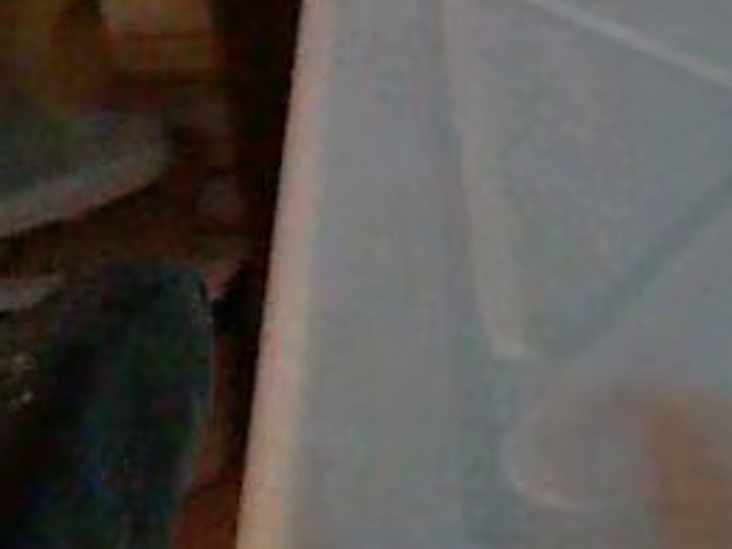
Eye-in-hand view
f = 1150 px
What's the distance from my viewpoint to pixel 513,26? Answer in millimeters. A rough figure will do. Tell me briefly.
Around 232 mm.
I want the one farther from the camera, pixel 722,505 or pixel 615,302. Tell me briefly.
Looks like pixel 615,302.
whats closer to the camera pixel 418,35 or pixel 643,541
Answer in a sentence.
Pretty sure it's pixel 643,541.
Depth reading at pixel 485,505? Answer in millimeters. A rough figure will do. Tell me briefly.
Roughly 136 mm.
